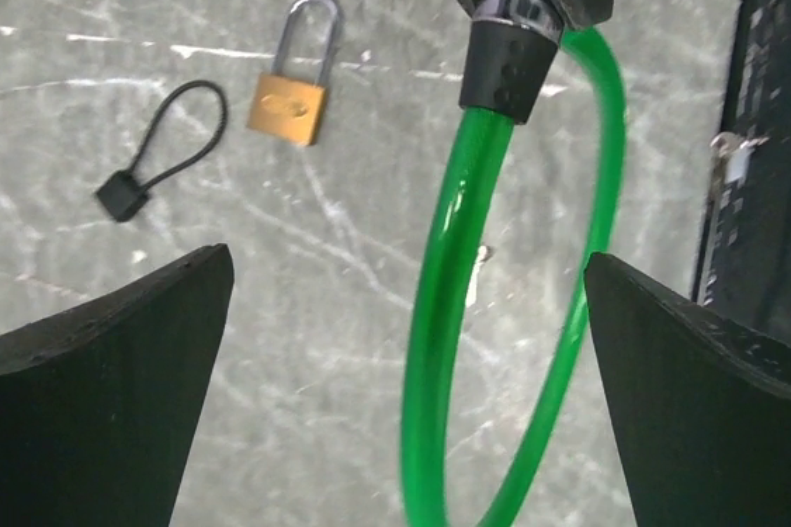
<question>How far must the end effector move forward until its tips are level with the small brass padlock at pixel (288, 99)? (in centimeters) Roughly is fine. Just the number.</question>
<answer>27</answer>
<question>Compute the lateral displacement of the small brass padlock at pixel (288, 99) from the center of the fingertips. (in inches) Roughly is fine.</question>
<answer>left 4</answer>
